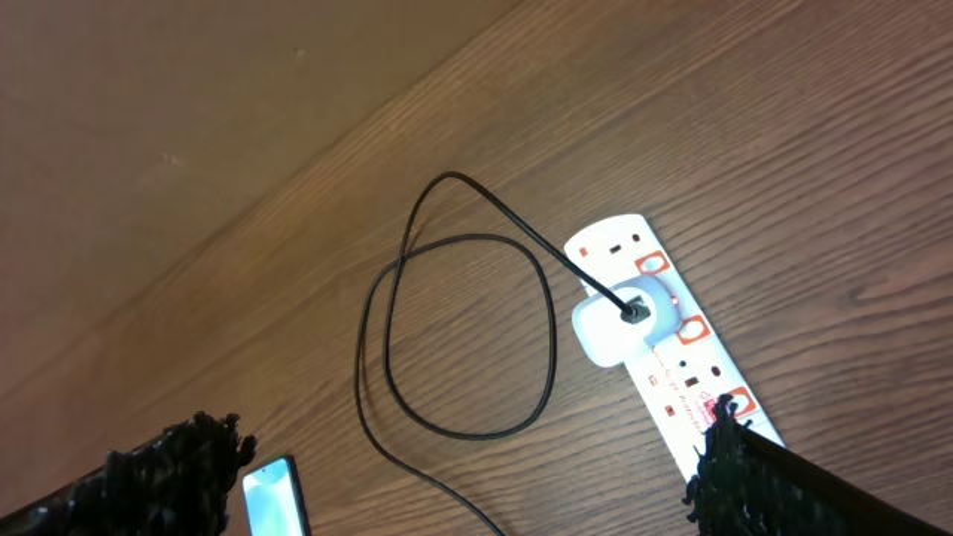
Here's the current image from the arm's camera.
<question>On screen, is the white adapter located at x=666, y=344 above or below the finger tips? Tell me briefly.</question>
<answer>The white adapter located at x=666, y=344 appears above the finger tips in the photo.</answer>
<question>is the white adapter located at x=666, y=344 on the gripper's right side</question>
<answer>yes</answer>
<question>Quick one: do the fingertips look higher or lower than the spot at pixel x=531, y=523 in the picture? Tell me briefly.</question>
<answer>In the picture, the fingertips appear higher than the spot at pixel x=531, y=523.</answer>
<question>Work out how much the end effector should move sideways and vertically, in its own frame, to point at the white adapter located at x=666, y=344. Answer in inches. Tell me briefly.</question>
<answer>You'd move 5.3 inches to the right and 4.7 inches down.</answer>
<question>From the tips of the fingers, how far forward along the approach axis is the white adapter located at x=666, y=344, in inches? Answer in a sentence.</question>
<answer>The approach-axis offset between the TCP and the white adapter located at x=666, y=344 is 8.5 inches.</answer>
